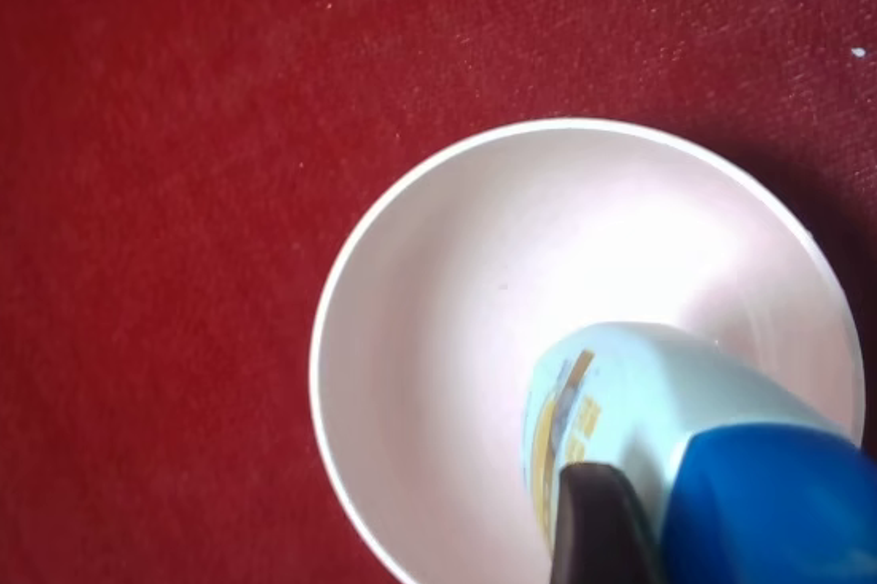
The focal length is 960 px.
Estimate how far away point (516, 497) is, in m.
0.31
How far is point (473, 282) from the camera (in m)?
0.31
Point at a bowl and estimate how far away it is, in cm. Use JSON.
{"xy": [541, 229], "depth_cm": 30.4}
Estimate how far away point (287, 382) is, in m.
0.34
